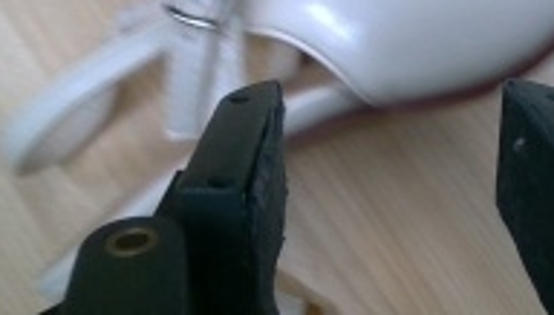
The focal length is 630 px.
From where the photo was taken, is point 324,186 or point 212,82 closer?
point 212,82

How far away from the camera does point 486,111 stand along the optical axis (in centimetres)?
18.4

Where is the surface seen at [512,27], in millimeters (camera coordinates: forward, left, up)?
(120, -47, 26)

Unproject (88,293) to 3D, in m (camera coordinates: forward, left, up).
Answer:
(0.065, 0.018, -0.013)

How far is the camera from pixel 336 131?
7.48 inches

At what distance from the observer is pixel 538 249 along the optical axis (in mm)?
87

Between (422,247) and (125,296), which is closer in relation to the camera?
(125,296)

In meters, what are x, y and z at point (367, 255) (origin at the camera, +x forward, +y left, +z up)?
(0.187, -0.027, -0.029)

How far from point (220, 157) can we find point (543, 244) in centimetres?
4.5

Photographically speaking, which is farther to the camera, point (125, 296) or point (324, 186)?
point (324, 186)

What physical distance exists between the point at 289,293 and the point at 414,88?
8.6 centimetres

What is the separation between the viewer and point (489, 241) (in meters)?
0.182

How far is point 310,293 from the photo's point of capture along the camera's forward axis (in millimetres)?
189

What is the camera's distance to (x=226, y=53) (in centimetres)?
13.0

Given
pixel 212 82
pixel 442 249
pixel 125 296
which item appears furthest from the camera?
pixel 442 249

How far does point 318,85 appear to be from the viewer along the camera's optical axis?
5.28 inches

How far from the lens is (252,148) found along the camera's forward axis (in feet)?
0.274

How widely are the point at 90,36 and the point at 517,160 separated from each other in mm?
151

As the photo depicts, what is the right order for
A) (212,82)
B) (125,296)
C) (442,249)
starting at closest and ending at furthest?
(125,296) → (212,82) → (442,249)

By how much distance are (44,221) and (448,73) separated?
135 millimetres

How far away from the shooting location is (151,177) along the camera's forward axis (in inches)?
7.76
